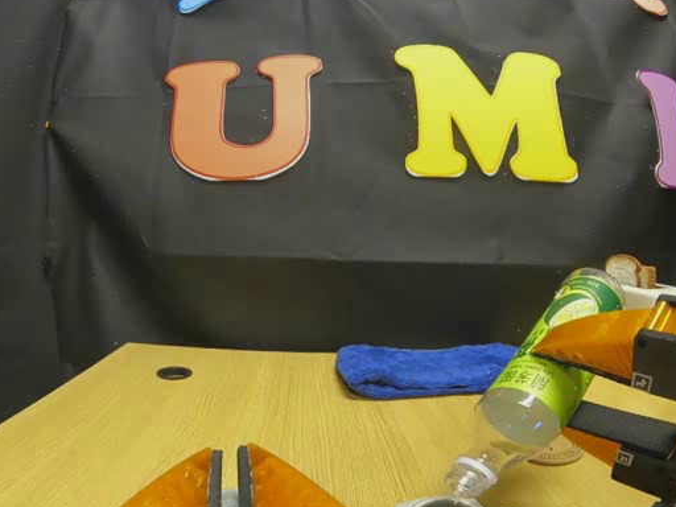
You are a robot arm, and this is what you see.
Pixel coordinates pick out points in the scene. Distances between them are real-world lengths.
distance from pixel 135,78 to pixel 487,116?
Roughly 691mm in a straight line.

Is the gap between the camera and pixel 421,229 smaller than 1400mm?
Yep.

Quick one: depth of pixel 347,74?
It's roughly 727mm from the lens.

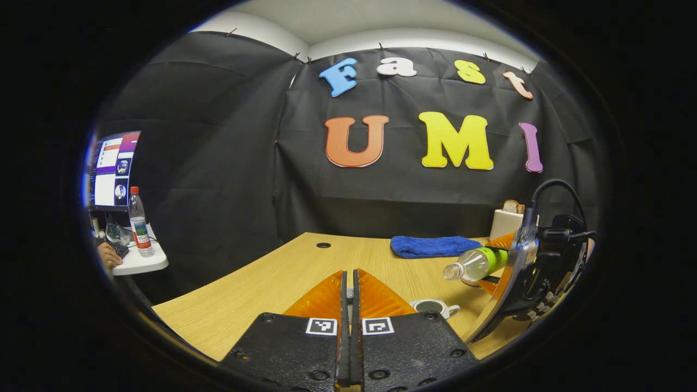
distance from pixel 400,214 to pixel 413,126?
Roughly 438mm in a straight line.

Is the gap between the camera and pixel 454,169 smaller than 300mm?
Nope.

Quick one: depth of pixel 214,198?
It's roughly 562mm from the lens.

